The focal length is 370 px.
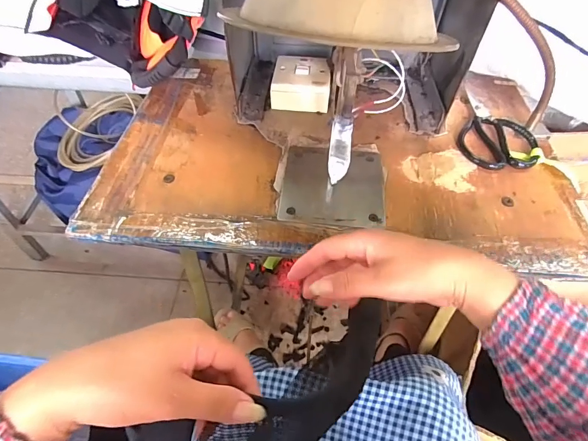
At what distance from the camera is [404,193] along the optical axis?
0.46 m

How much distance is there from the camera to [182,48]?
1.631 ft

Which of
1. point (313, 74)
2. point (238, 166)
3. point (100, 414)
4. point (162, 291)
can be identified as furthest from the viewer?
point (162, 291)

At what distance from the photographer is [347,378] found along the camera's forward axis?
1.109 feet

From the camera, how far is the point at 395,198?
451mm

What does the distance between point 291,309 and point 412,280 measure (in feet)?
2.96

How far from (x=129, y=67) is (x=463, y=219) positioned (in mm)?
568

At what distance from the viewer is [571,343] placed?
24.2 centimetres

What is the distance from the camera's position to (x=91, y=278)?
4.167 feet

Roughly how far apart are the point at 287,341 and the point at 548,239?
32.67 inches

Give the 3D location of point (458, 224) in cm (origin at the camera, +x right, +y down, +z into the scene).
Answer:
(19.2, 0.3, 42.8)

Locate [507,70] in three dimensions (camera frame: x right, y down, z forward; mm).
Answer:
(361, -254, 603)

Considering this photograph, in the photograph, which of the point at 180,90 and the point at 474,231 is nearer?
the point at 474,231

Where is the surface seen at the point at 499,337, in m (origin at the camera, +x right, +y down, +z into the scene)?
(0.151, 0.086, 0.273)

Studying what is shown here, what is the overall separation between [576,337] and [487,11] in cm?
35.2

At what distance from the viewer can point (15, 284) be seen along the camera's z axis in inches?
49.21

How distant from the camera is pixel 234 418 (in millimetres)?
255

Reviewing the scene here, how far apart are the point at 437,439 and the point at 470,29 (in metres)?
0.47

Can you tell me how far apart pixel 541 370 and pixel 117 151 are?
0.51m

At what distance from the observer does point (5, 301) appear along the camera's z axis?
123.0 centimetres

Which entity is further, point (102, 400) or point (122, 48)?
point (122, 48)

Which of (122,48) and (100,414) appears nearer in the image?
(100,414)

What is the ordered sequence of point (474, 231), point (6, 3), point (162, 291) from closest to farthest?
point (474, 231) → point (6, 3) → point (162, 291)
